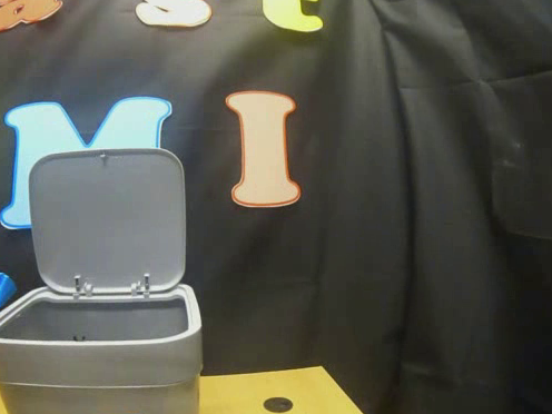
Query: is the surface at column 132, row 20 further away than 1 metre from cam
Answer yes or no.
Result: No.
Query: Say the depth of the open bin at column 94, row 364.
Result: 0.221 metres.
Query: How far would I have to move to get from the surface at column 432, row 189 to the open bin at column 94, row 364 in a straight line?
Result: 0.782 metres.
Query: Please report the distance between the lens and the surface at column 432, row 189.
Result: 0.785 metres.
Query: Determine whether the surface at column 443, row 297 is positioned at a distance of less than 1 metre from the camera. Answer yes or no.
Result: Yes.
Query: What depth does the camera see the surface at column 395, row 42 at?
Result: 0.874 metres.
